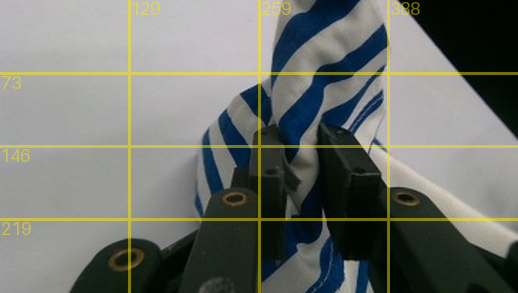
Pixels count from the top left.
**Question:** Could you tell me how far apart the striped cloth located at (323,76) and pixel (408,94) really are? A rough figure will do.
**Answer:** about 31 centimeters

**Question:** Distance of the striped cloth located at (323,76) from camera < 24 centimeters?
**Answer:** yes

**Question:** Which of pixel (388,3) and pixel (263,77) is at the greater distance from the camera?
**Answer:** pixel (388,3)

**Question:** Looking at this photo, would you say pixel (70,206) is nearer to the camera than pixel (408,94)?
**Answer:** yes

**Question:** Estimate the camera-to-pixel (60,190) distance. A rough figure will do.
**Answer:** about 15 centimeters

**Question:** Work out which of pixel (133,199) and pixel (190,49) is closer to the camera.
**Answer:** pixel (133,199)

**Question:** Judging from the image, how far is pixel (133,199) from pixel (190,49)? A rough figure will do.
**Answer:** about 13 centimeters

